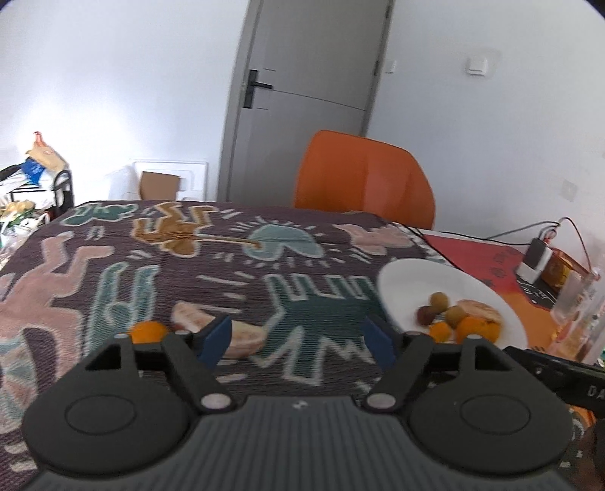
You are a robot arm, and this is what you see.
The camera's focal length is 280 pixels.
farther from lens, point (433, 191) or point (241, 192) - Point (241, 192).
proximity winner point (369, 415) vs point (251, 310) - Point (369, 415).
depth reading for point (228, 32) - 116.5 centimeters.
